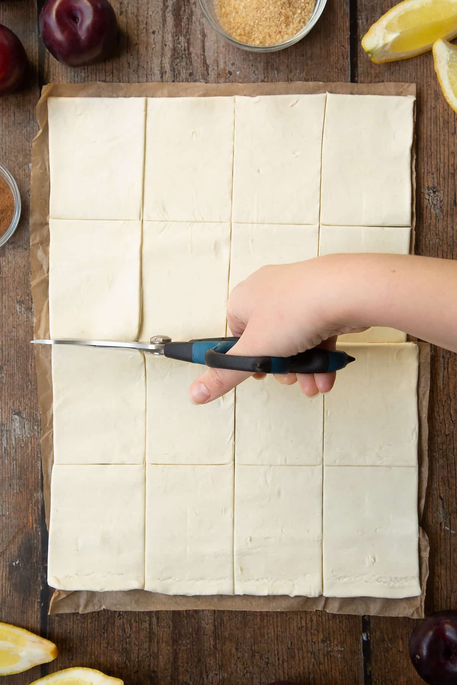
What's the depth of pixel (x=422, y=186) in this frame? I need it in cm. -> Estimated at 47.7 cm.
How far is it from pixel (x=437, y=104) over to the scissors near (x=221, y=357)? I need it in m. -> 0.280 m or so.
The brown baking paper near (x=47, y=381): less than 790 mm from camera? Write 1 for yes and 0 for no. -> 1
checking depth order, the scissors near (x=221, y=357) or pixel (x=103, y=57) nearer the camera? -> The scissors near (x=221, y=357) sits closer.
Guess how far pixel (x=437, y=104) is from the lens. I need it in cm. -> 47.5 cm or so.
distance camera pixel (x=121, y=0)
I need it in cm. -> Approximately 47.4 cm.
